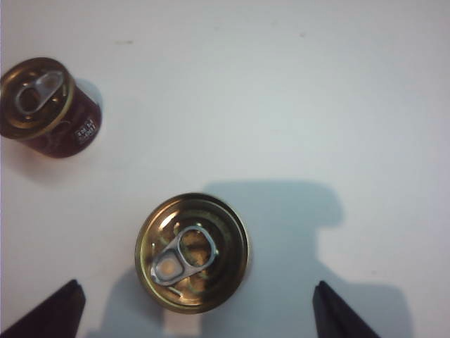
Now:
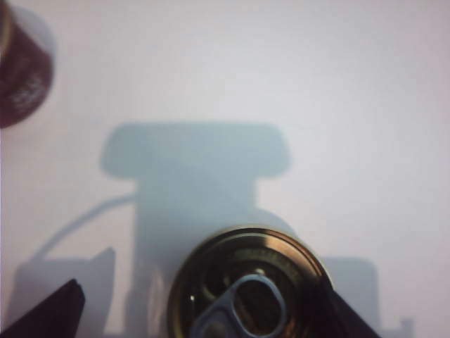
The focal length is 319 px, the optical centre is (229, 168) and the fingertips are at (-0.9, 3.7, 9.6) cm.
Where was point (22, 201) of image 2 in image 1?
[83, 202]
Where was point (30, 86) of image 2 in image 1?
[87, 125]
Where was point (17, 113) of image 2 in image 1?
[79, 144]
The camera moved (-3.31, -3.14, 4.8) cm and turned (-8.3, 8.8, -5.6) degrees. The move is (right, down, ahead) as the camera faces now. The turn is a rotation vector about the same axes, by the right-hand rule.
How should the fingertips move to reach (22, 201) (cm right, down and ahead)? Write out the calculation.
Same point in image 1: (83, 202)
Lens distortion: small
With the camera's turn undone = (83, 202) rotated by (8.3, -8.8, 5.6) degrees = (18, 138)
Parallax in y = 138 − 201 = -63 px
Pixels from centre = 138 − 168 = -30 px
Depth = (focal length × move down − pixels from centre × move ahead) ÷ parallax = (319 × (-3.14) − (-30) × 4.8) ÷ (-63) = (-1001.66 − (-144)) ÷ (-63) = -857.66 ÷ (-63) = 13.6 cm
Right of the camera = (x − centre x) × depth ÷ focal length = (22 − 229) × 13.6 ÷ 319 = -8.8 cm
Down from the camera = (y − centre y) × depth ÷ focal length = (201 − 168) × 13.6 ÷ 319 = 1.4 cm
Offset = (right, down, depth) − fingertips = (-8.8, 1.4, 13.6) − (-0.9, 3.7, 9.6) = (-7.9, -2.3, 4.0) cm
Is that point where the fingertips would close? no
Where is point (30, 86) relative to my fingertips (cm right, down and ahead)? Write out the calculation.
Same point in image 1: (87, 125)
Lens distortion: small
With the camera's turn undone = (87, 125) rotated by (8.3, -8.8, 5.6) degrees = (25, 52)
Parallax in y = 52 − 86 = -34 px
Pixels from centre = 52 − 168 = -116 px
Depth = (focal length × move down − pixels from centre × move ahead) ÷ parallax = (319 × (-3.14) − (-116) × 4.8) ÷ (-34) = (-1001.66 − (-556.8)) ÷ (-34) = -444.86 ÷ (-34) = 13.1 cm
Right of the camera = (x − centre x) × depth ÷ focal length = (30 − 229) × 13.1 ÷ 319 = -8.2 cm
Down from the camera = (y − centre y) × depth ÷ focal length = (86 − 168) × 13.1 ÷ 319 = -3.4 cm
Offset = (right, down, depth) − fingertips = (-8.2, -3.4, 13.1) − (-0.9, 3.7, 9.6) = (-7.3, -7.1, 3.5) cm
Is that point where the fingertips would close? no
